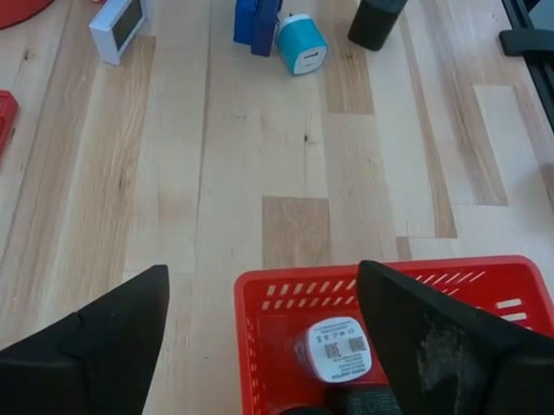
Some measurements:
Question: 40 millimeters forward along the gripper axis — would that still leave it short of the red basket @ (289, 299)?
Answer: Yes.

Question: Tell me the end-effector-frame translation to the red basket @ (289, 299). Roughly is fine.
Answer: Right: 2 centimeters, down: 6 centimeters, forward: 8 centimeters.

